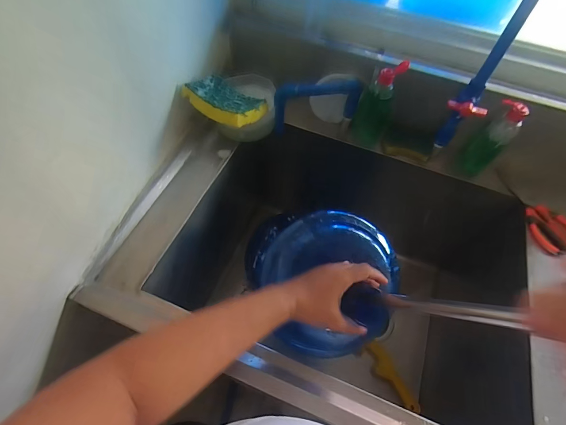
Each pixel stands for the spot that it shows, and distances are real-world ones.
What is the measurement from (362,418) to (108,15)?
2.091 ft

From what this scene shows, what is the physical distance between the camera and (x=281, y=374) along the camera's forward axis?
0.43m

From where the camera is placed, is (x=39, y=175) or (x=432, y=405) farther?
(x=432, y=405)

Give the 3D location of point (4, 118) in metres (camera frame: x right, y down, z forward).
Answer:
(-0.279, -0.094, 0.305)

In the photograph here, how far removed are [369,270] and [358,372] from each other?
20.43 inches

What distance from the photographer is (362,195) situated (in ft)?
3.15

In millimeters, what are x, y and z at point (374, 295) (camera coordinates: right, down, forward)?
(126, 114, 417)

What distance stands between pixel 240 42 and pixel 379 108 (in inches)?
13.17

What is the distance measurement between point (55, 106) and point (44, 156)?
6.1 cm

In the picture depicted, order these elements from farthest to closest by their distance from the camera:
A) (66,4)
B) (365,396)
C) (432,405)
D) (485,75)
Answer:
(432,405), (485,75), (365,396), (66,4)

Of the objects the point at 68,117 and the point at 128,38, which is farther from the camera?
the point at 128,38

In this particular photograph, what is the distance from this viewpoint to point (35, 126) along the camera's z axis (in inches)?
13.49

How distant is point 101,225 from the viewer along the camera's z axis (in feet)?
1.61

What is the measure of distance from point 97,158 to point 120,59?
0.14m

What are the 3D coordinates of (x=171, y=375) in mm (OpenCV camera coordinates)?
(-102, 149, 279)

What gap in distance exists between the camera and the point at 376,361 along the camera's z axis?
2.611 feet

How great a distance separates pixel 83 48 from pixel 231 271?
26.98 inches

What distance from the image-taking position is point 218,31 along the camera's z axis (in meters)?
0.67

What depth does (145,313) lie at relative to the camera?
1.571 ft

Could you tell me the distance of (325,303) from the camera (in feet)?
1.28

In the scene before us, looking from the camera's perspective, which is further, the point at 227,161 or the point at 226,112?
the point at 227,161

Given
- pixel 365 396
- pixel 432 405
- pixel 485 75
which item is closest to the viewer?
pixel 365 396

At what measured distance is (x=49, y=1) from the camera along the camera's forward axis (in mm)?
323
